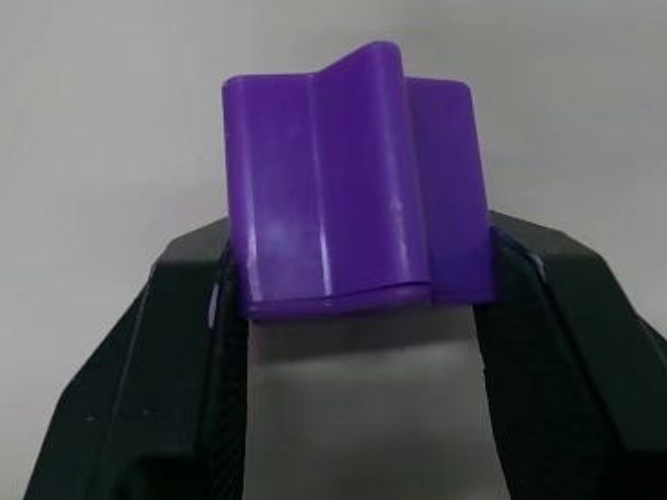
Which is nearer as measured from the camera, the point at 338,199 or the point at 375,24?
the point at 338,199

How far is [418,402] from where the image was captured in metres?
0.10

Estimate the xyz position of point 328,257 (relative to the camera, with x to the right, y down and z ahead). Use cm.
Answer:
(-0.1, 0.1, 8.3)

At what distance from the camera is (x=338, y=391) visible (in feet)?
0.33

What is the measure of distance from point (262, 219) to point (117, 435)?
3.1cm

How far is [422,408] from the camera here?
10.1 centimetres

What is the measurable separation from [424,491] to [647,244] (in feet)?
0.17

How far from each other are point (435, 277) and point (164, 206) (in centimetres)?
4.6

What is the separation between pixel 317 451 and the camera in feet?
0.32

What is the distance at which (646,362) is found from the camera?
0.07 m

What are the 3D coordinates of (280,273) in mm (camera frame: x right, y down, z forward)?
(-6, 3, 82)

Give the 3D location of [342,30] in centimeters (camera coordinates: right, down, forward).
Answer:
(0.2, -3.8, 12.0)

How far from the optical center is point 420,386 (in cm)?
10.2

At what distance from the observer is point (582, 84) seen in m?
0.12

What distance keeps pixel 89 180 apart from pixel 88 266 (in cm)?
1.4

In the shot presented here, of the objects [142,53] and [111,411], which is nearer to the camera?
[111,411]

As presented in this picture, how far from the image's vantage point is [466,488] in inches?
3.86

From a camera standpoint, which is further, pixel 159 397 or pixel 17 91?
pixel 17 91

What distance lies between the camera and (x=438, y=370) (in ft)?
0.34

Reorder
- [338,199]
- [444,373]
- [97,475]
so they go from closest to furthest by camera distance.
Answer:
[97,475], [338,199], [444,373]

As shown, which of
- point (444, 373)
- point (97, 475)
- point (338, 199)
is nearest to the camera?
point (97, 475)
